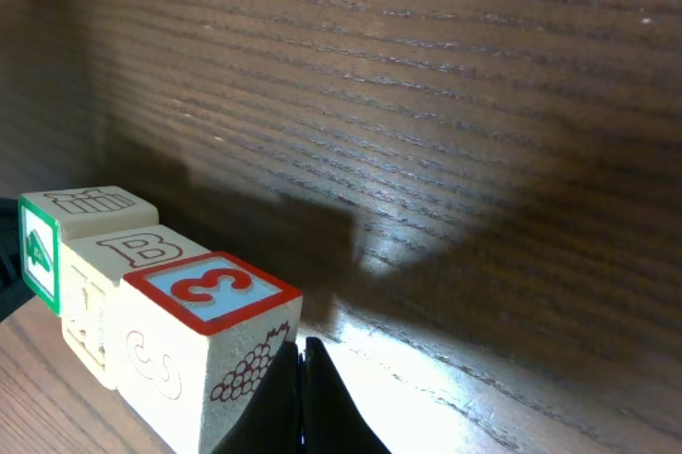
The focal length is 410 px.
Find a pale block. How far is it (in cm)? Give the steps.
Position in the image: (75, 213)
Opposite edges: (23, 270), (112, 187)
Apparent size = sqrt((112 - 23)**2 + (270 - 187)**2) = 122 px
True size ~ 3.8 cm
Distance = focal length * true size / apparent size = 410 * 3.8 / 122 = 12.8 cm
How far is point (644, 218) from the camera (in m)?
0.079
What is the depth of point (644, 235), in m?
0.079
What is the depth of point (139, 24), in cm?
13.3
